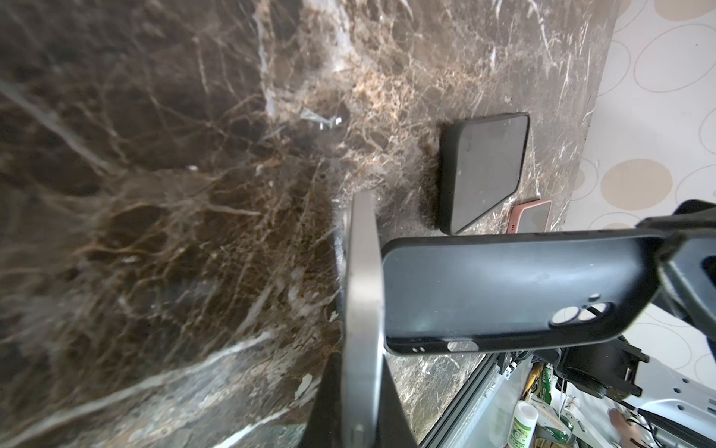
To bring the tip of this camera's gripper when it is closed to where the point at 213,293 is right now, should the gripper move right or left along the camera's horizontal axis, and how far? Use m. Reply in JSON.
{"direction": "left", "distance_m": 0.049}

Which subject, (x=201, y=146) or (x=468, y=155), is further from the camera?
(x=468, y=155)

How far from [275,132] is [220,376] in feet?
0.293

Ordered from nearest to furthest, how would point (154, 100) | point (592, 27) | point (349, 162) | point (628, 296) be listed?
1. point (154, 100)
2. point (349, 162)
3. point (628, 296)
4. point (592, 27)

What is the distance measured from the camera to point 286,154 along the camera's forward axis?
9.5 cm

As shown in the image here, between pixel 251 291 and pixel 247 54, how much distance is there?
0.077 m

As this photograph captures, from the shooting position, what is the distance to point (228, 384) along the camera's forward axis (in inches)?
3.93

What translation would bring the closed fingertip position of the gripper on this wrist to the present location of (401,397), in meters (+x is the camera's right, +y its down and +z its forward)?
(0.041, 0.086, 0.117)

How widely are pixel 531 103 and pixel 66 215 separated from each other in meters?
0.345

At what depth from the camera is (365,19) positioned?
0.106 metres

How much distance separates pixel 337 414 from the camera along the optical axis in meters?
0.066

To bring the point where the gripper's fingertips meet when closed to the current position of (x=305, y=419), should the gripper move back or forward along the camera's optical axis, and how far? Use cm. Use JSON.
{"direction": "forward", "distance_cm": 4.1}

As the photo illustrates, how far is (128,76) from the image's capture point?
0.207 feet

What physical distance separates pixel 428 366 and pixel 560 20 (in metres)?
0.362

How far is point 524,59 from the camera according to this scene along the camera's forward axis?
0.741ft

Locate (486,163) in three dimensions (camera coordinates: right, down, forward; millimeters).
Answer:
(101, -44, 193)

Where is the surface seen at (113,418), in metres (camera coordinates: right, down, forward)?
(-0.074, 0.056, 0.077)

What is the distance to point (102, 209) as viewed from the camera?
0.065 metres

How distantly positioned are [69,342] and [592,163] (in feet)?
2.738

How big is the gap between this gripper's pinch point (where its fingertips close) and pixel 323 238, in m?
0.052

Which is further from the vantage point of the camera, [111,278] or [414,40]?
[414,40]

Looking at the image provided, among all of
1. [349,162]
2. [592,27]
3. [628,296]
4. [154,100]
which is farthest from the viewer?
[592,27]

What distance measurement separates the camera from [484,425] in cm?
45.1

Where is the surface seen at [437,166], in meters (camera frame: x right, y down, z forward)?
(0.055, -0.036, 0.167)

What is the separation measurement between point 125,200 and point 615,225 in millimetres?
843

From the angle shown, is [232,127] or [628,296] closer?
[232,127]

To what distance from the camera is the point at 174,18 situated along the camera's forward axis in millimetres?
66
